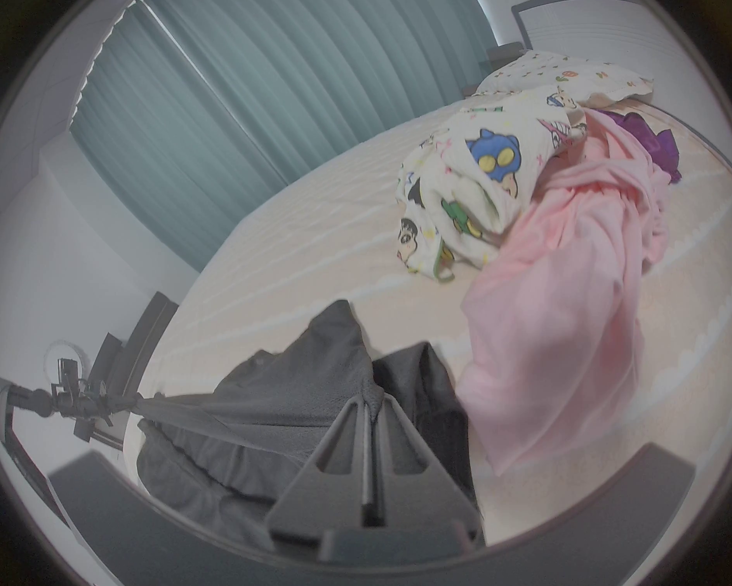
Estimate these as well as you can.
Is the surface at column 339, row 320 out past 3 inches from the camera?
Answer: Yes.
The surface at column 473, row 179 and the surface at column 251, row 455: distance?
Answer: Around 10.8 inches.
Which is the closer of the two, the surface at column 504, row 234 or the surface at column 465, row 420?
Answer: The surface at column 465, row 420.
